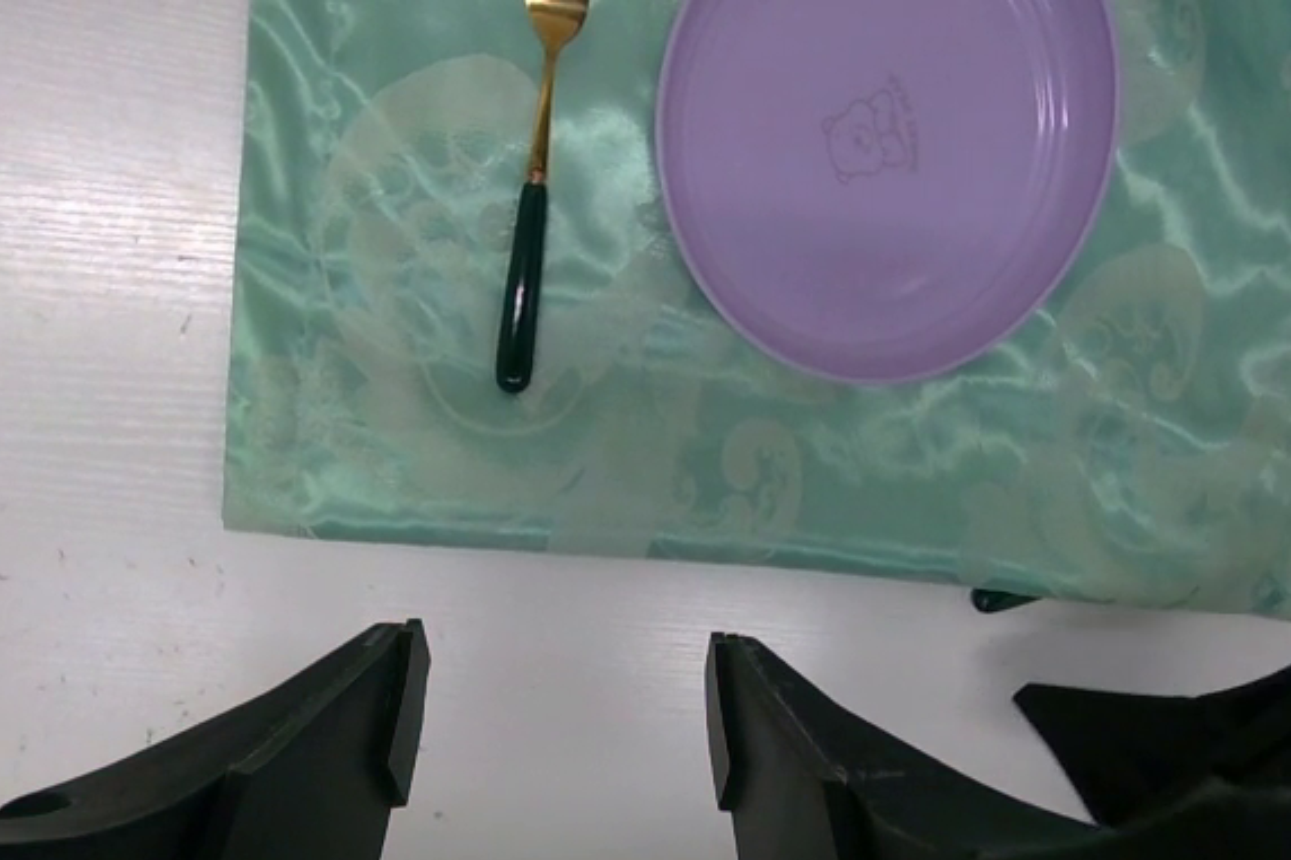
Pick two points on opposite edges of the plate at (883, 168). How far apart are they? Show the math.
Actual size ≈ 19.2 cm
Opposite edges: (664, 191), (1104, 191)
Size in pixels = 1104 − 664 = 440 px
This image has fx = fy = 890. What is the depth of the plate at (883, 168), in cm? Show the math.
Distance = focal length × actual size / size in pixels = 890 × 19.2 / 440 = 38.8 cm
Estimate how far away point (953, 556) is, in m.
0.427
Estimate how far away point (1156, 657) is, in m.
0.487
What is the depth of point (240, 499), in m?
0.367
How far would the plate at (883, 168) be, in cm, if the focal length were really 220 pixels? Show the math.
Distance = focal length × actual size / size in pixels = 220 × 19.2 / 440 = 9.6 cm
